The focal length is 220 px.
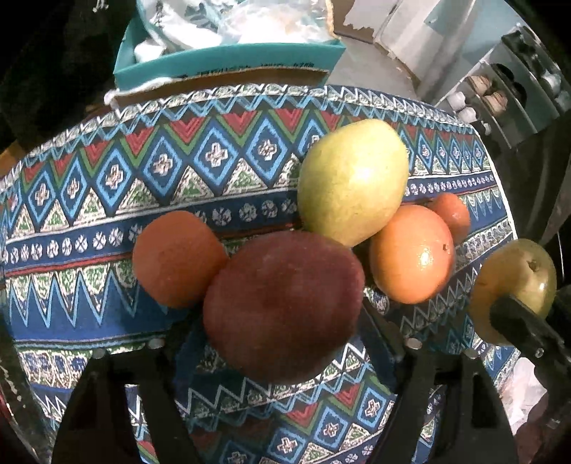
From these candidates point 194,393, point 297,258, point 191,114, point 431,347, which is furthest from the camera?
point 431,347

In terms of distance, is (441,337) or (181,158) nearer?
(181,158)

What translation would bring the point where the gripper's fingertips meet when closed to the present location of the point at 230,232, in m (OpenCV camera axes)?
(-0.033, -0.040, 0.000)

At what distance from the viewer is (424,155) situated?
190mm

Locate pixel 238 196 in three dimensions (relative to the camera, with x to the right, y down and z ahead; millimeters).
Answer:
(-29, -28, 135)

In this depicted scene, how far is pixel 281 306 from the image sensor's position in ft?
0.231

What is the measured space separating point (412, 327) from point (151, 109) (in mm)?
262

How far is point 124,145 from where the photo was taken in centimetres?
10.9

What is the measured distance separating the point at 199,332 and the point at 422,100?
1.481 m

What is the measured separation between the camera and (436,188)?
189 mm

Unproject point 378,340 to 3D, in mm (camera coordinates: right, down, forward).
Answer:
(39, 41, 78)

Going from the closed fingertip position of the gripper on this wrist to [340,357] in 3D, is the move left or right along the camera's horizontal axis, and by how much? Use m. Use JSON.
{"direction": "right", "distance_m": 0.039}

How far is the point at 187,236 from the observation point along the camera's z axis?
87 millimetres

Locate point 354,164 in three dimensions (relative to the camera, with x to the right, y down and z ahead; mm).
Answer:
(34, -36, 96)

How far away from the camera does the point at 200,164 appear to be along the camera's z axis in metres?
0.127

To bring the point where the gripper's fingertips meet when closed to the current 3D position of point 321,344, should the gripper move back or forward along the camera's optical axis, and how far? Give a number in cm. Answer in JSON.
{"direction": "back", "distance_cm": 5.6}

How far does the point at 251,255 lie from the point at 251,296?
16 mm

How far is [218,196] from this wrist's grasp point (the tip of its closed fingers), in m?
0.075

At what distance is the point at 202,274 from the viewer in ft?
0.285

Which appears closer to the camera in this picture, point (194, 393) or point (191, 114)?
point (194, 393)

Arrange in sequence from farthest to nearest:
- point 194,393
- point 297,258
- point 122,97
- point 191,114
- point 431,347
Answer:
point 122,97 > point 431,347 > point 191,114 > point 194,393 > point 297,258

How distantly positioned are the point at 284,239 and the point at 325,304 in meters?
0.030

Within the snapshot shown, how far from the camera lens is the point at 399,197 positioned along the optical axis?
10.8 cm

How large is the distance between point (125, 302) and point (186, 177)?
86 mm

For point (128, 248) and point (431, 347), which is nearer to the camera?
point (128, 248)

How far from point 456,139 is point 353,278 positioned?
0.282 m

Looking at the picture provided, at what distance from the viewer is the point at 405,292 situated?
116mm
